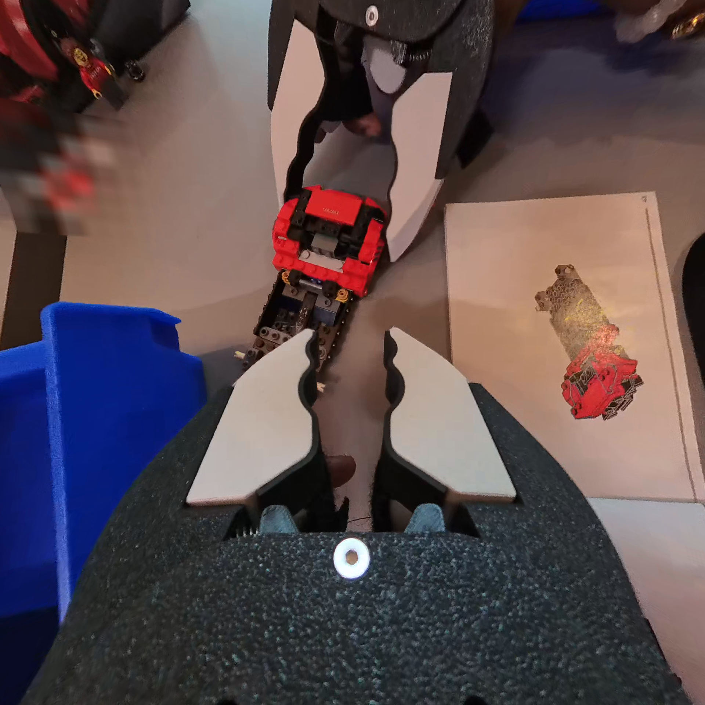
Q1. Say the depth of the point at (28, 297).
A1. 0.232 m.

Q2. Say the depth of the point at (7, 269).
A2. 0.239 m.

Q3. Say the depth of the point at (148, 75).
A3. 0.254 m.

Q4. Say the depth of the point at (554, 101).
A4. 0.204 m.

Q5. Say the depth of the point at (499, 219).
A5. 0.195 m.

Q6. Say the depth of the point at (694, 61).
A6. 0.197 m.

